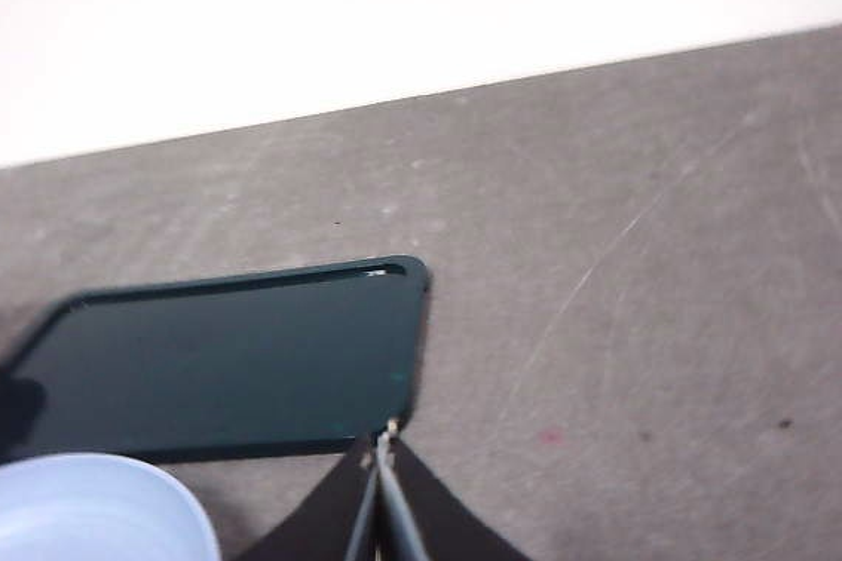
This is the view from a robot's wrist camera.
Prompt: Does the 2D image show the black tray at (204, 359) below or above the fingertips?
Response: above

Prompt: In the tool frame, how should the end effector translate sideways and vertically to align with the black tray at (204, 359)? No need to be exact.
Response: left 99 mm, then down 84 mm

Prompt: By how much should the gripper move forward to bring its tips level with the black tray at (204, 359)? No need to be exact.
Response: about 241 mm

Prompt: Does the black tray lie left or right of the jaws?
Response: left

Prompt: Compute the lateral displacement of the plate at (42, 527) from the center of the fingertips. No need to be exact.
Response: left 151 mm

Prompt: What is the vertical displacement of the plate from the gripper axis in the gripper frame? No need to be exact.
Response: down 123 mm

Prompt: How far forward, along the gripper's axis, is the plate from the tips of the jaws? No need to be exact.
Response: about 144 mm

